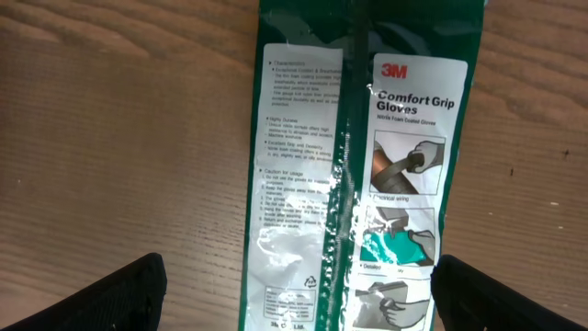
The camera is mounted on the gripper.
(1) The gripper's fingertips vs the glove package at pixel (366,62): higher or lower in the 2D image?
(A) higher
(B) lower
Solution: B
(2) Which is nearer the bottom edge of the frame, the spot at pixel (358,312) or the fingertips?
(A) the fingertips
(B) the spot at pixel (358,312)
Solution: B
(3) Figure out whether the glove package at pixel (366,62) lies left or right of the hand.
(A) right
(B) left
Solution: A
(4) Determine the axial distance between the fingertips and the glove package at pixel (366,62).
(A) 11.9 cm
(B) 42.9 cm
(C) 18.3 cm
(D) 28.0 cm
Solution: A
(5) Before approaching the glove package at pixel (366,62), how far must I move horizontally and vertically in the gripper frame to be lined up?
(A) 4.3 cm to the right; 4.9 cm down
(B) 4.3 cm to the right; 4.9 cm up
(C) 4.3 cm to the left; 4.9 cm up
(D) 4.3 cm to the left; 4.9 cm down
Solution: B
